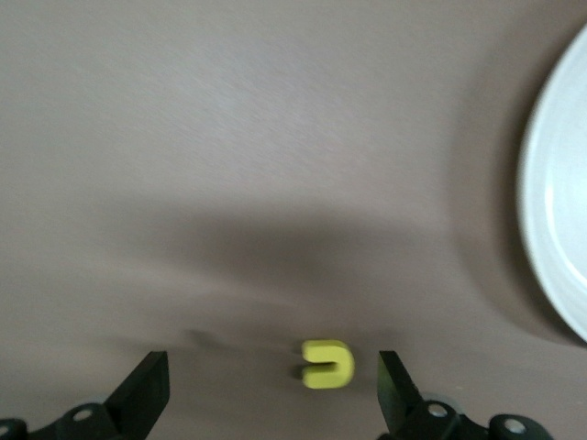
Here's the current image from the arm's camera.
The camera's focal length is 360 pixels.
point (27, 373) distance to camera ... 179 millimeters
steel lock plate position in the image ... not in this picture
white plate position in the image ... (559, 228)
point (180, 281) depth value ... 177 millimeters
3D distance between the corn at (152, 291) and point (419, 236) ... not in frame
